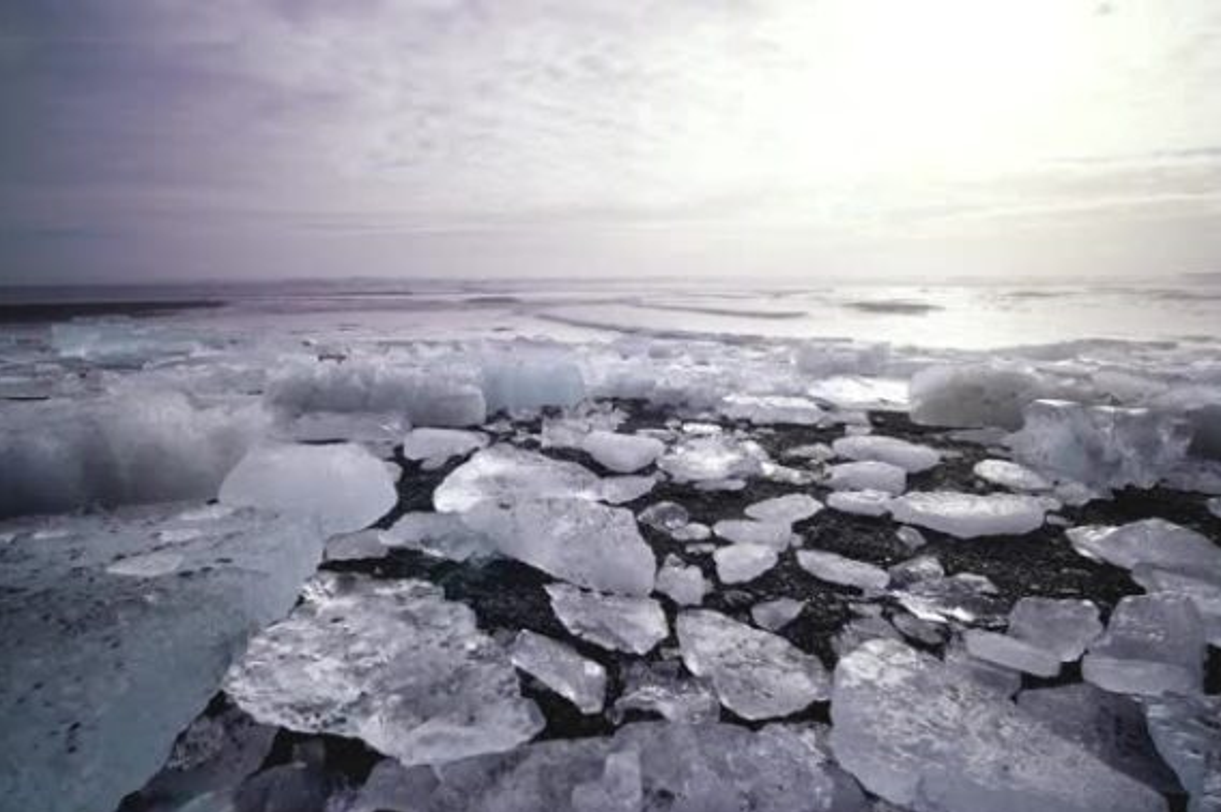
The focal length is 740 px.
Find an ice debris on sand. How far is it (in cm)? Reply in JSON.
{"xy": [385, 673], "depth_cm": 127.6}
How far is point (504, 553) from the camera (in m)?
1.75
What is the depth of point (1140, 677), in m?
1.28
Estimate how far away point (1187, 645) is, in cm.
131.9
